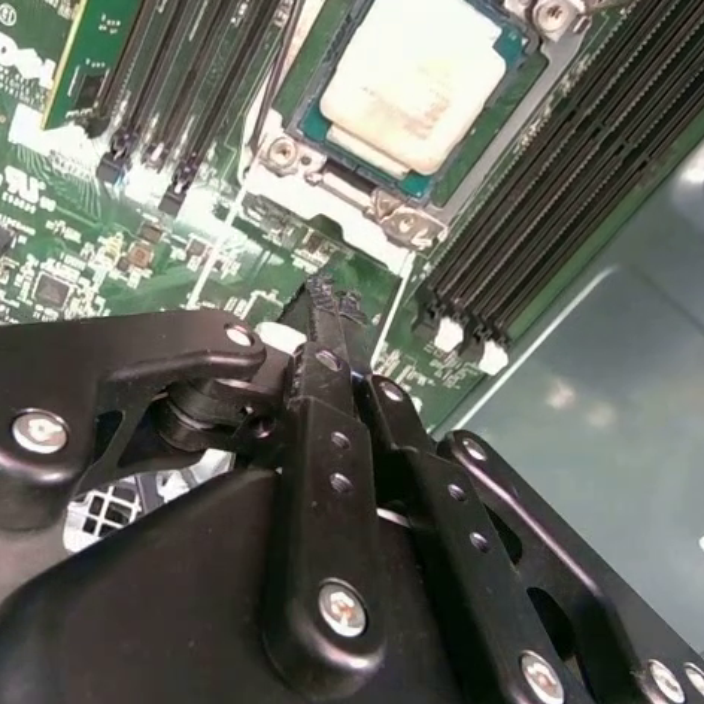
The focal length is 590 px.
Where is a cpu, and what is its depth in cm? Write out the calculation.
Pixel: (425, 82)
Edge pixels: (352, 38), (477, 114)
Size in the image = sqrt((477 - 352)^2 + (114 - 38)^2) = 146 px
Physical size: about 4.3 cm
Distance = focal length * physical size / size in the image = 590 * 4.3 / 146 = 17.4 cm
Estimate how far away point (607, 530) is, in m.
0.160
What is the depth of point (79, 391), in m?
0.079
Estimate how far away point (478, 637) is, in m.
0.069
